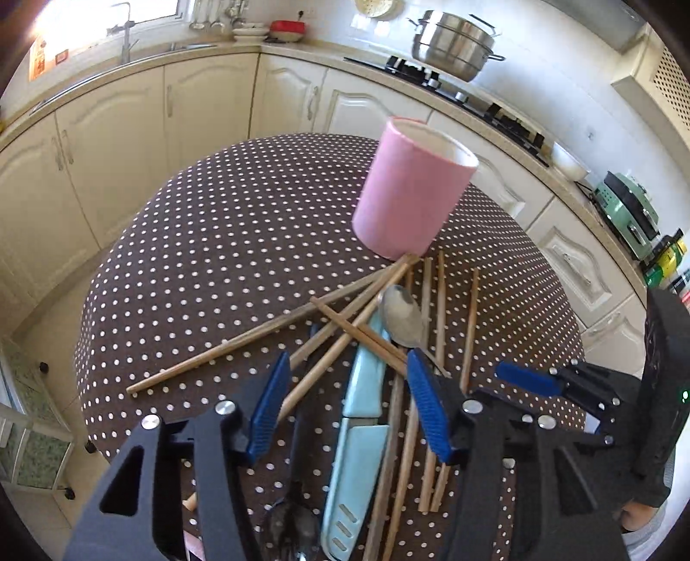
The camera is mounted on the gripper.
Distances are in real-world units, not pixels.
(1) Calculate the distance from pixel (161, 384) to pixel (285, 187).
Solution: 23.4 cm.
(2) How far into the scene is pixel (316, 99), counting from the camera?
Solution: 80.6 cm.
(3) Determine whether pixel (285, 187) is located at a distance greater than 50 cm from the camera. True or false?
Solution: False.
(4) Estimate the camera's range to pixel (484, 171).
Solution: 62.8 cm.
